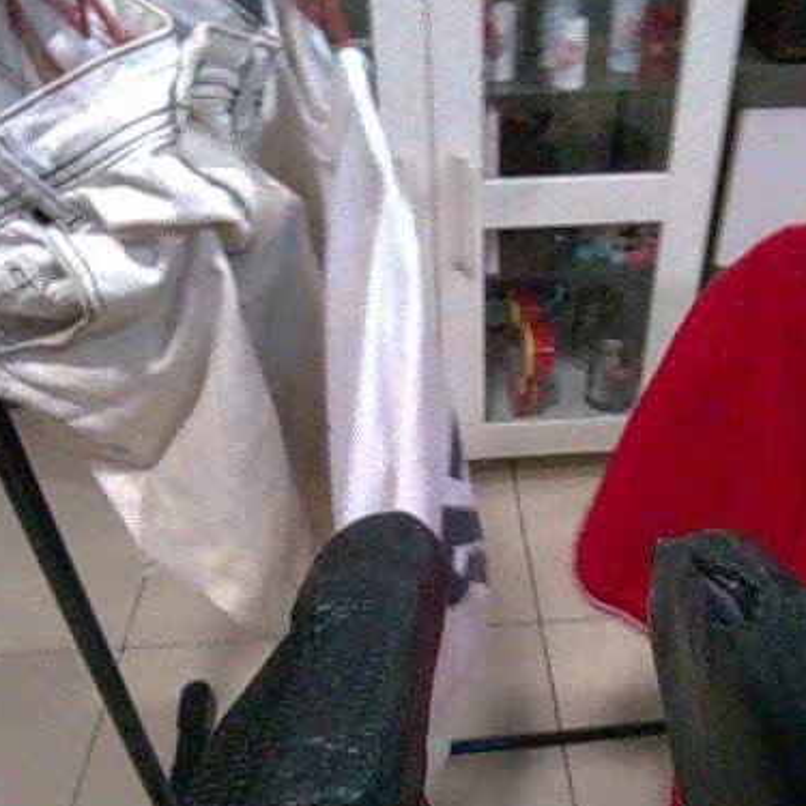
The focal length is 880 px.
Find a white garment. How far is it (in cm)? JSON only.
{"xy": [74, 246], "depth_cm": 36.5}
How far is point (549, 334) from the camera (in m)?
1.20
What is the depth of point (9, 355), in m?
0.42
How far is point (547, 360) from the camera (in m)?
1.22
